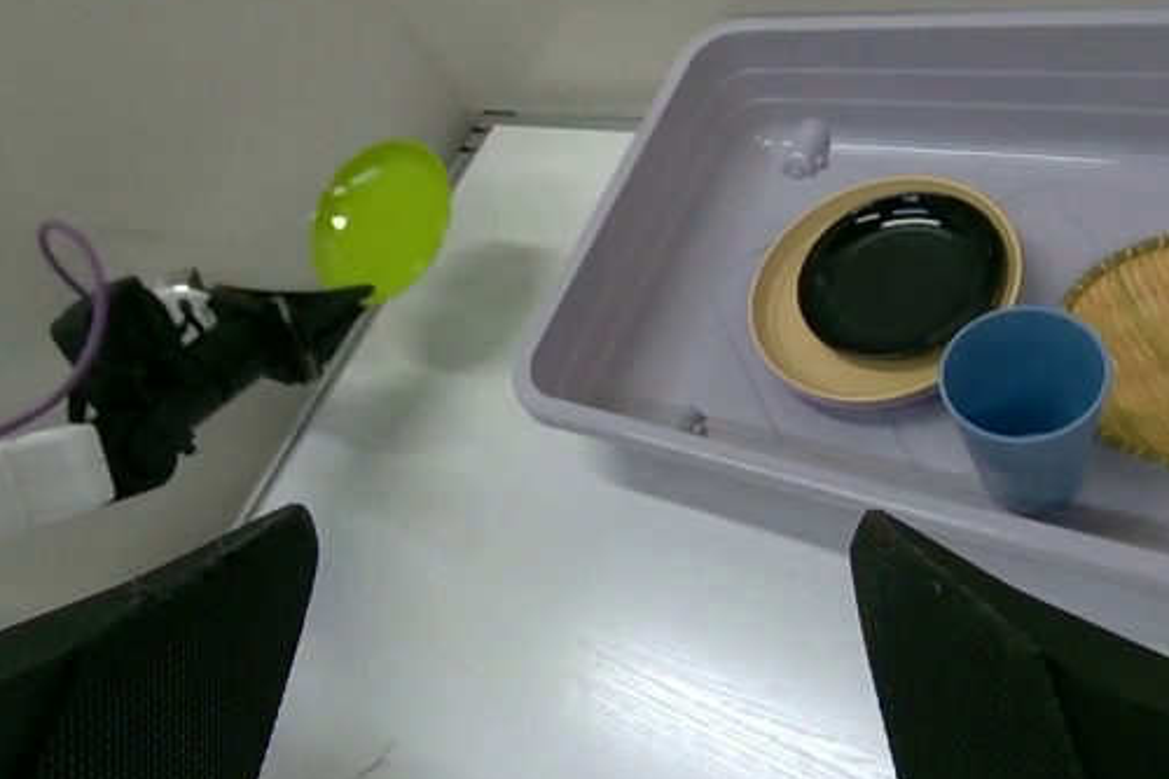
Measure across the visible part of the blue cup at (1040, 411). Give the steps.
True size ~ 8.2 cm
Edges: (941, 386), (1095, 426)
Size in pixels = sqrt((1095 - 941)**2 + (426 - 386)**2) = 159 px
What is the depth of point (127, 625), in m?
0.09
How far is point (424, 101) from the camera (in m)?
1.03
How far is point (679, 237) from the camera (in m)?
0.80
